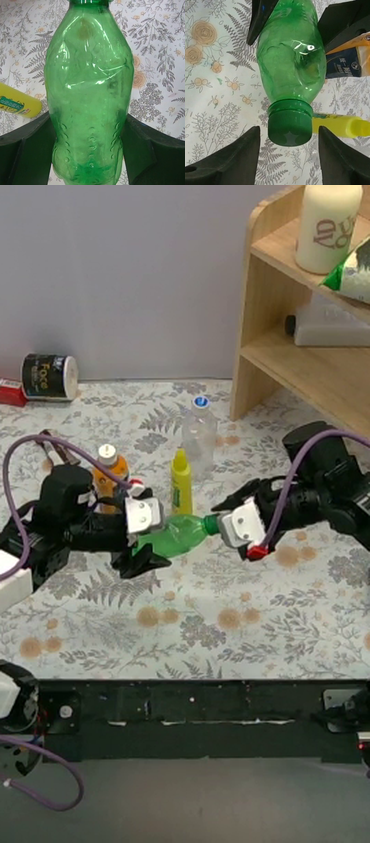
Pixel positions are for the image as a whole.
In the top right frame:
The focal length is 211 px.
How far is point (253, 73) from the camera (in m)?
0.393
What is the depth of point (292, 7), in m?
0.191
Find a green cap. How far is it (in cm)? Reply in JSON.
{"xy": [290, 127], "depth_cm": 13.3}
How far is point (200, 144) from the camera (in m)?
0.339
